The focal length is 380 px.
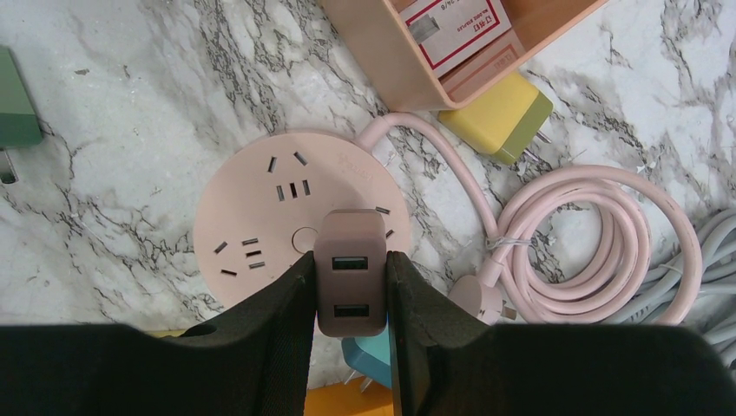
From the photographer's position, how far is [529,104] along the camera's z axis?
19.5 cm

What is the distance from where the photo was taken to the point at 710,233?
10.29 inches

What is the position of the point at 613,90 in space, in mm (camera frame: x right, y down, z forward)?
(149, -76, 230)

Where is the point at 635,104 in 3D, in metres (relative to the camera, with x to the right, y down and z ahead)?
(0.167, -0.068, 0.235)

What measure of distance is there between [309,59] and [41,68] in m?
0.126

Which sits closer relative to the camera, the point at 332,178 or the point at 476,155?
the point at 332,178

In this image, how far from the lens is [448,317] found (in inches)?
3.23

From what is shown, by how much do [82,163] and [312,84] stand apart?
0.124 meters

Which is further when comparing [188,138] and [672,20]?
[672,20]

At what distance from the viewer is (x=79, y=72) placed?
7.08 inches

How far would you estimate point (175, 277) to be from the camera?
0.693 ft

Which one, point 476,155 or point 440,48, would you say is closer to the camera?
point 440,48

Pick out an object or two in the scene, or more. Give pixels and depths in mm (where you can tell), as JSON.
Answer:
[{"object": "dusty-pink USB charger plug", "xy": [350, 270], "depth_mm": 131}, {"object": "coiled pink cable", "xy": [581, 243]}, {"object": "round pink power strip", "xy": [260, 217], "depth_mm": 182}]

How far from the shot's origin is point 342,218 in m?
0.150

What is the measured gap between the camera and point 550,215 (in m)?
0.243

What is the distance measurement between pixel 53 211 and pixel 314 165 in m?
0.139

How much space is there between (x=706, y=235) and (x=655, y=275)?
46 mm

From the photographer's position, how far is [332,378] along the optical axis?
0.798 feet
